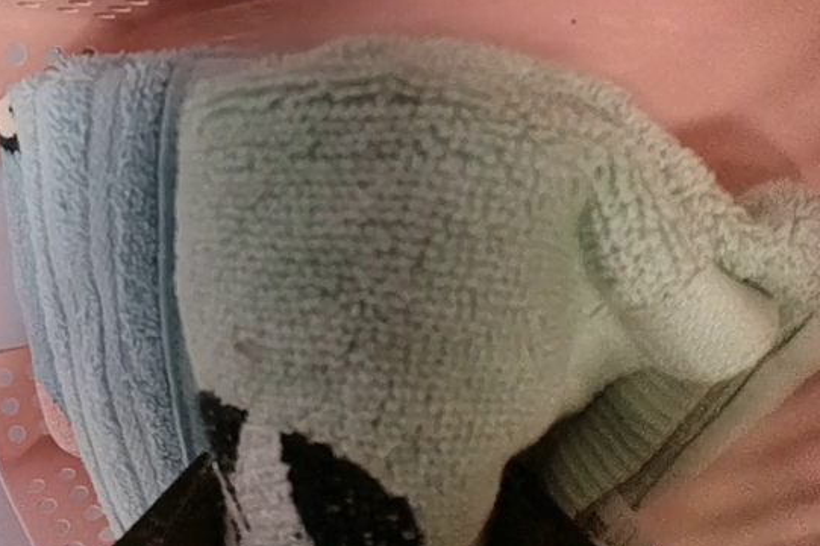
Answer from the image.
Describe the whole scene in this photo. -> A pale green, fuzzy fabric item fills the middle of the view, with folded light blue fabric to its left. They appear to lie in a pink container with small round holes in places. Dark gripper parts show along the bottom edge.
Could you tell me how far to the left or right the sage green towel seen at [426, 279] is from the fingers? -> The left/right displacement of the sage green towel seen at [426, 279] relative to the tool tip is 0.3 inches right.
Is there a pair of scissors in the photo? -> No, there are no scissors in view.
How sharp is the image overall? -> Somewhat soft and grainy
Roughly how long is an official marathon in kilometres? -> About 42 kilometres
